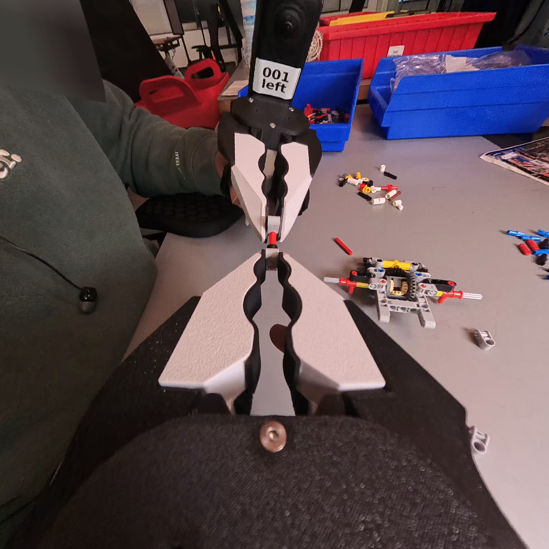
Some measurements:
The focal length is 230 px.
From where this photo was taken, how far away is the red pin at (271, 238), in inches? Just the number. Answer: 6.0
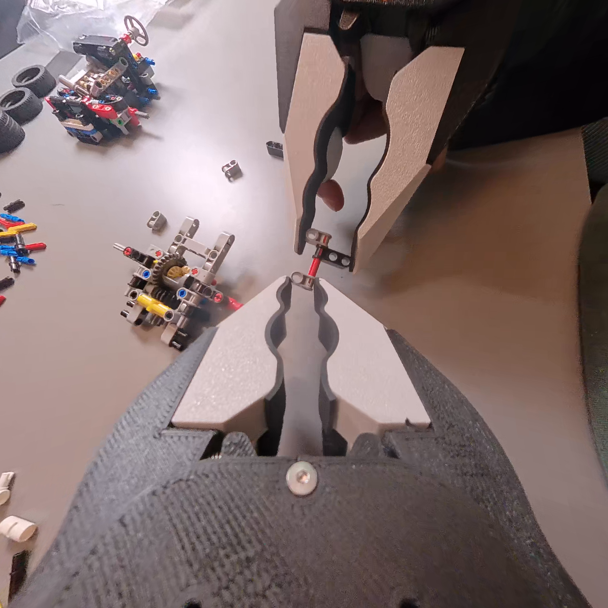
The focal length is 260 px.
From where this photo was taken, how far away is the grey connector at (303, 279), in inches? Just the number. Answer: 5.9
